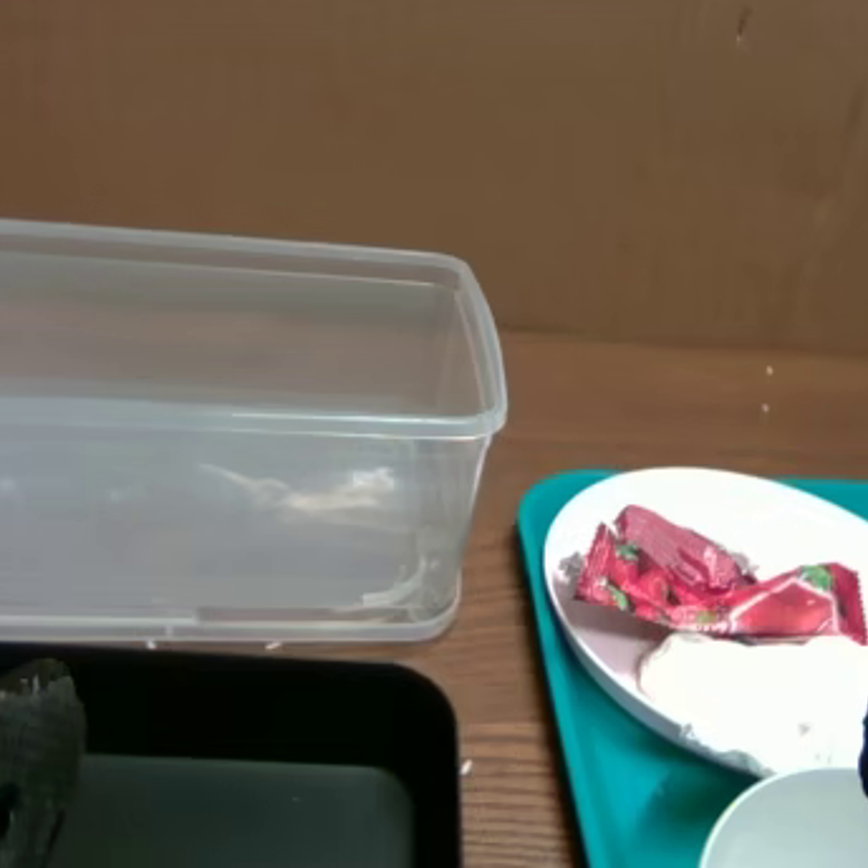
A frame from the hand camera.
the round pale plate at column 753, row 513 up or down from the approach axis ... Down.
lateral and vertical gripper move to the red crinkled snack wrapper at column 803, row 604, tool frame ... Right by 13.4 centimeters, then down by 14.5 centimeters.
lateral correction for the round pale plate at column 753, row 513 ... Right.
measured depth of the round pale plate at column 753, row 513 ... 42.1 centimeters.
